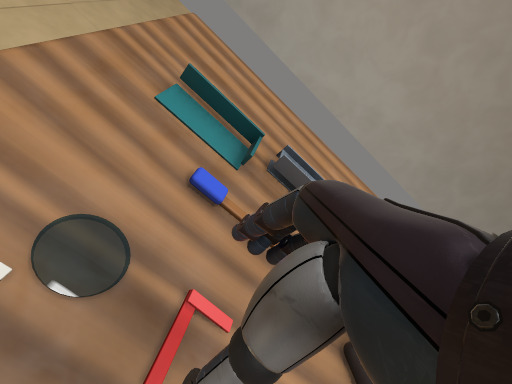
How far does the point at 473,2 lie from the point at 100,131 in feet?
12.66

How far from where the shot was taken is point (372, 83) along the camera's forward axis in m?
3.44

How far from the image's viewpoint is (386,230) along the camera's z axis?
0.216 ft

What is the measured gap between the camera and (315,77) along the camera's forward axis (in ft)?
11.67

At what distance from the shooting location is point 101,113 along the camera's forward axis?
0.29 metres

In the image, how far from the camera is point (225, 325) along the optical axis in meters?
0.25

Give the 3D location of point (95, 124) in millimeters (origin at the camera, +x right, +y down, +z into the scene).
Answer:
(-158, -66, 282)

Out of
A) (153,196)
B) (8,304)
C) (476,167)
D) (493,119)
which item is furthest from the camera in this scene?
(476,167)

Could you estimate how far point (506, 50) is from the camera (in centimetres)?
296.6

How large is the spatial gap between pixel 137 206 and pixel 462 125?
421.3cm

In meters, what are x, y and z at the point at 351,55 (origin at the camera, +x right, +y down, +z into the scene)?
(1.107, -1.582, 3.326)

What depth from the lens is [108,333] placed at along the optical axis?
0.20 m

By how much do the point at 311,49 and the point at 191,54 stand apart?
10.934 feet

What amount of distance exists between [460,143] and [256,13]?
116.27 inches

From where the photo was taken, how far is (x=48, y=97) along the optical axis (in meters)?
0.26

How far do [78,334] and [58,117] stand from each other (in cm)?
18.7

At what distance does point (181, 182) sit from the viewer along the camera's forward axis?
1.036 ft

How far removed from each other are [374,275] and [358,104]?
394.0 centimetres

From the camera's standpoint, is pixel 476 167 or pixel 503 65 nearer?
pixel 503 65

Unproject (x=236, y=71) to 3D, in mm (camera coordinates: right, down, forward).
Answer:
(-39, -241, 573)

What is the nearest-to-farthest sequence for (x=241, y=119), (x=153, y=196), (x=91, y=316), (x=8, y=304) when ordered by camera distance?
(x=8, y=304)
(x=91, y=316)
(x=153, y=196)
(x=241, y=119)

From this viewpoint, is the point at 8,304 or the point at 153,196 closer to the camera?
the point at 8,304

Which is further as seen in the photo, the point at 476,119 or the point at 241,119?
the point at 476,119
